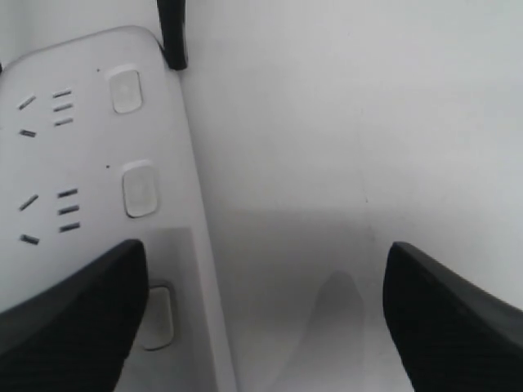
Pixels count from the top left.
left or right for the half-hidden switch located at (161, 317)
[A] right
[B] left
[B] left
